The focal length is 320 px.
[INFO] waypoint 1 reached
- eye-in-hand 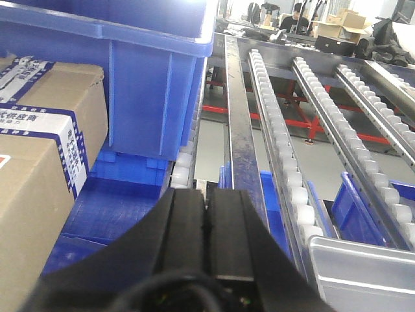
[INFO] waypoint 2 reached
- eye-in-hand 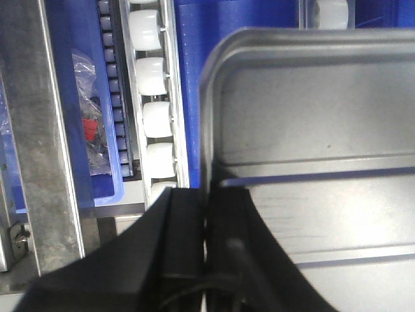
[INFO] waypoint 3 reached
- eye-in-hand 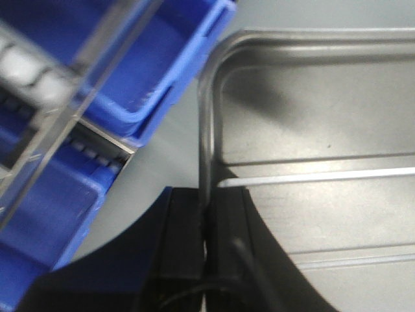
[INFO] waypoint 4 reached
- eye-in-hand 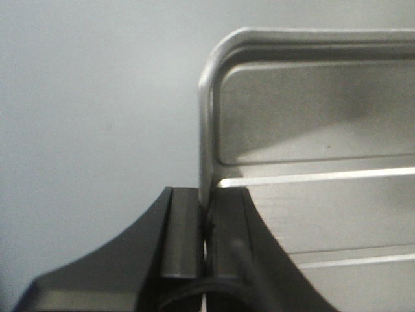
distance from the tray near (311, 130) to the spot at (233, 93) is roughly 4 cm
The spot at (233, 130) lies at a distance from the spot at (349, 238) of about 9 cm.
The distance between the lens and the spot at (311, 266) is 17 cm.
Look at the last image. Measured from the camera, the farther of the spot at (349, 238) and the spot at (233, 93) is the spot at (349, 238).
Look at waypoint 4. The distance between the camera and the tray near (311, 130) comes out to 14 cm.
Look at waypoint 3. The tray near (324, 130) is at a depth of 15 cm.
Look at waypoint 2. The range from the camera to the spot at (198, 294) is 8 cm.
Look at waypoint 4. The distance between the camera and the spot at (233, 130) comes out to 13 cm.
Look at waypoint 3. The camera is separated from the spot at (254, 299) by 6 cm.
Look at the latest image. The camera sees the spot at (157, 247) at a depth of 8 cm.
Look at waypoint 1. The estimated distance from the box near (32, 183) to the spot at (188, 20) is 58 cm.
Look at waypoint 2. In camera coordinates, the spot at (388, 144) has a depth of 13 cm.
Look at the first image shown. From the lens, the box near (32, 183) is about 24 cm away.
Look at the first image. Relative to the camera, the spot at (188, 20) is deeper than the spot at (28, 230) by 48 cm.
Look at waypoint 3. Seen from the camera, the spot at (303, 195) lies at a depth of 16 cm.
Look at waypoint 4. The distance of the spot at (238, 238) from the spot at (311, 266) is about 10 cm.
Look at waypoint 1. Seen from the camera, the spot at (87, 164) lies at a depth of 36 cm.
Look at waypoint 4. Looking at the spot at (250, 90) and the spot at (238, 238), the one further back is the spot at (250, 90).
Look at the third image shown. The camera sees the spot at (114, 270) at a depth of 6 cm.
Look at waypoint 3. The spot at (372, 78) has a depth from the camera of 15 cm.
